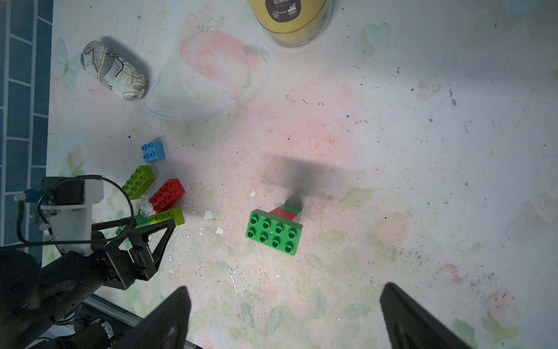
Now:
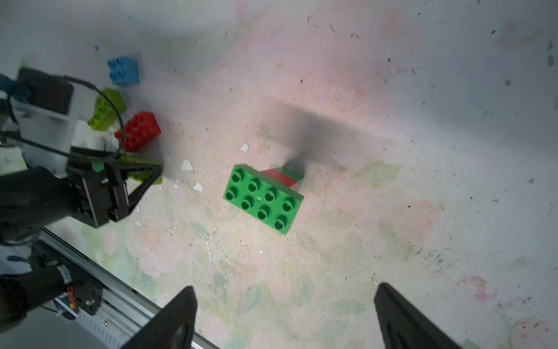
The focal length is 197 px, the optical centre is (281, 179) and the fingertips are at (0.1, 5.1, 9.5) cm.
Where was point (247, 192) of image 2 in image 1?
[262, 229]
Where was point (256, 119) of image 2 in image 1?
[259, 170]
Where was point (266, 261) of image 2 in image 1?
[283, 283]
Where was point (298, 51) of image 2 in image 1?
[283, 119]
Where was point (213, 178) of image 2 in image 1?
[231, 221]
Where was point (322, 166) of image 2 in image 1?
[314, 198]
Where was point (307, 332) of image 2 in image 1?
[328, 340]
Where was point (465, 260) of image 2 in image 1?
[437, 252]
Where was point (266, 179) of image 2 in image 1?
[274, 217]
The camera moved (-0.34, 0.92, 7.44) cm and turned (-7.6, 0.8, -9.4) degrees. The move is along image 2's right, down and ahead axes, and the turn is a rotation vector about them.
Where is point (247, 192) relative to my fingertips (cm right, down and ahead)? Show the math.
Match in image 1: (262, 229)
Lens distortion: small
With the camera's turn undone = (262, 229) rotated by (7.6, -0.8, 9.4) degrees = (254, 198)
Parallax in x = 254 - 247 = 7 px, too small to triangulate
Estimated depth ≈ 16.5 cm
Right of the camera = (x - centre x) · depth / focal length = (247 - 281) · 16.5 / 197 = -2.8 cm
Down from the camera = (y - centre y) · depth / focal length = (192 - 179) · 16.5 / 197 = 1.1 cm
Offset = (right, down, depth) - fingertips = (-2.8, 1.1, 16.5) - (0.1, 5.1, 9.5) = (-2.9, -4.0, 7.0) cm
Between the fingers? no
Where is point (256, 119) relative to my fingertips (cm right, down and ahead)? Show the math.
Match in image 1: (259, 170)
Lens distortion: small, but non-square pixels can throw off triangulation
Estimated depth ≈ 26.2 cm
Right of the camera ≈ -3.4 cm
Down from the camera ≈ -7.6 cm
Offset = (right, down, depth) - fingertips = (-3.4, -7.6, 26.2) - (0.1, 5.1, 9.5) = (-3.5, -12.7, 16.7) cm
Between the fingers? no
